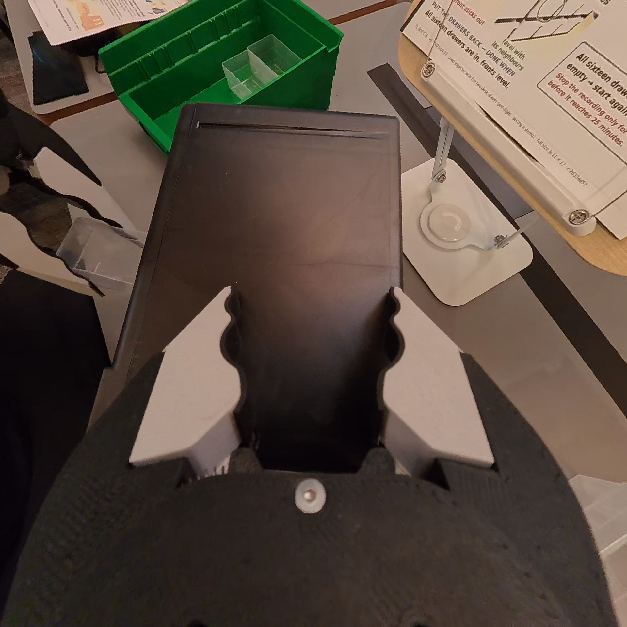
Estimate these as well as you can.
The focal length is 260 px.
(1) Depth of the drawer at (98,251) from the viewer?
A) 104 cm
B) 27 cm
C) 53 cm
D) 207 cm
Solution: B
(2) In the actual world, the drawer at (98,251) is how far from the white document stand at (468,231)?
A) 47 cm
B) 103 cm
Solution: A
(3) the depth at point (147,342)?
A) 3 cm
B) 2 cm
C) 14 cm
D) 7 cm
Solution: C
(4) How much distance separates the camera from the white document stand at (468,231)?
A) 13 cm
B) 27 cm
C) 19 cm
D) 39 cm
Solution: D
